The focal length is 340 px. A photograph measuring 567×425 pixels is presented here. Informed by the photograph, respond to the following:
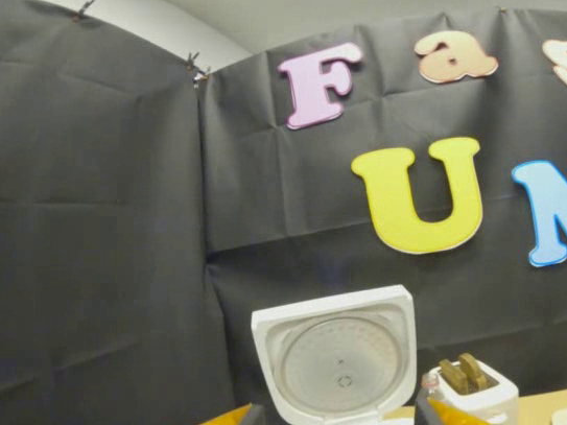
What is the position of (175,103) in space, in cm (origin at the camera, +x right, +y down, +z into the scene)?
(-42.9, -49.0, 120.2)

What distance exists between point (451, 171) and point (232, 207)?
2.300 feet

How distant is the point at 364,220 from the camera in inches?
36.50

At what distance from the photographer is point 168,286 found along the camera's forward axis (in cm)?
92.9

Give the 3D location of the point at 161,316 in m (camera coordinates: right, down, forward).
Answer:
(-0.359, 0.321, 0.864)

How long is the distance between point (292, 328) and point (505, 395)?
0.43m

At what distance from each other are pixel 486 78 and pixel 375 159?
0.48 m

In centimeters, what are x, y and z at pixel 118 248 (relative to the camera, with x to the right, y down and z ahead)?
(-45.7, 9.2, 83.4)

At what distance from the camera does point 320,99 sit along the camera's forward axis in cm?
108.7

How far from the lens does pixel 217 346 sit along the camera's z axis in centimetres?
97.8

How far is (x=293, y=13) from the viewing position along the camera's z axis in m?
2.54

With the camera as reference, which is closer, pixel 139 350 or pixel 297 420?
pixel 297 420

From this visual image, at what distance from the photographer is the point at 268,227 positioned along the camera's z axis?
41.31 inches

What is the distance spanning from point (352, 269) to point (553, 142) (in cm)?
74.7

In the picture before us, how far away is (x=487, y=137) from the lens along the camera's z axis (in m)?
0.81

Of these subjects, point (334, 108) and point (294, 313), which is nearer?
point (294, 313)

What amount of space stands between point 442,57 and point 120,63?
3.603 ft

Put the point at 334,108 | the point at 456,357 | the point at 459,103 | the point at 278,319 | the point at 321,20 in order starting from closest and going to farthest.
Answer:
the point at 278,319 → the point at 456,357 → the point at 459,103 → the point at 334,108 → the point at 321,20

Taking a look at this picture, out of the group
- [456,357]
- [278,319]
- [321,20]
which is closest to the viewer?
[278,319]

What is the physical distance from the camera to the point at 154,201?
3.255 feet

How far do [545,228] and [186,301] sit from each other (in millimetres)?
1069

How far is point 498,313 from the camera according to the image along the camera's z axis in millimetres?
716
